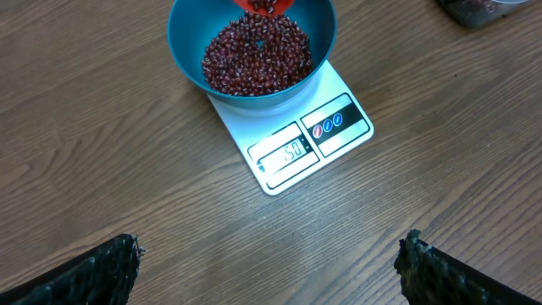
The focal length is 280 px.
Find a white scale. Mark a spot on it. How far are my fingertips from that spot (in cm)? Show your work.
Where the fingertips would meet: at (269, 250), depth ≈ 9.5 cm
White scale: at (292, 135), depth ≈ 32.5 cm
Ahead = object depth − fingertip depth = 32.5 − 9.5 = 23.0 cm
Right of the fingertips ≈ 2.5 cm
Down from the fingertips ≈ -5.4 cm
Total distance = √(ahead² + right² + down²) = √(23.0² + 2.5² + (-5.4)²) = 23.8 cm
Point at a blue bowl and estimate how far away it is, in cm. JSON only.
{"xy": [200, 17], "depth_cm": 31.2}
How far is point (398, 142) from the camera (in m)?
0.340
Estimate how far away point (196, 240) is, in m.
0.316
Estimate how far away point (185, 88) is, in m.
0.369
